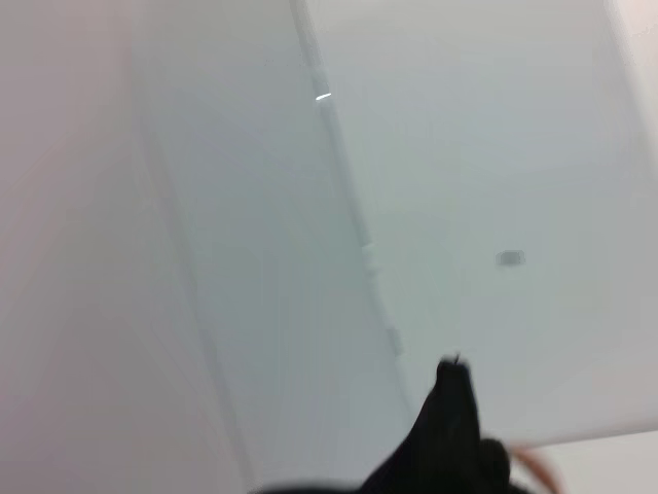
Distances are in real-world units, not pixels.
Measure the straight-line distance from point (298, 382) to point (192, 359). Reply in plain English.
That's roughly 17.4 cm.

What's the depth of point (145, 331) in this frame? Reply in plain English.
About 56.4 cm from the camera.

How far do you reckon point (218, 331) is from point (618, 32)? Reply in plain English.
Around 61.1 cm, point to point.

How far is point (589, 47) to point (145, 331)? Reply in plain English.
Just about 63.9 cm.

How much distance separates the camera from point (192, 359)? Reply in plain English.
Its depth is about 60.4 cm.

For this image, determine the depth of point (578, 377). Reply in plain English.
Maybe 85.4 cm.

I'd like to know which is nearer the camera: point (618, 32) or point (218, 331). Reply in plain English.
That's point (218, 331).

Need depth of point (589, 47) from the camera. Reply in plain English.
It's roughly 79.8 cm from the lens.

